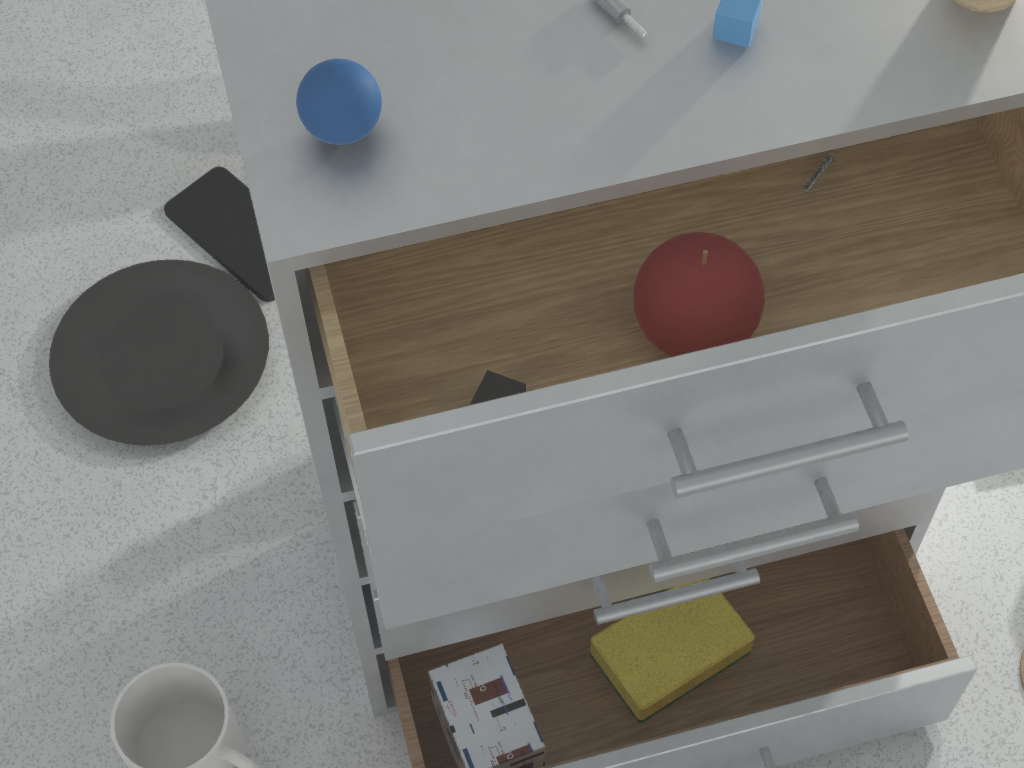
Please verify whether the lens is less than 2 feet from the phone seen at (224,227). Yes or no?

No.

How far away from the viewer does the plug seen at (622,14) sit, in feet? Round it.

3

Can you tell how far the sponge seen at (670,651) is from the camera, in feet? Round it.

4

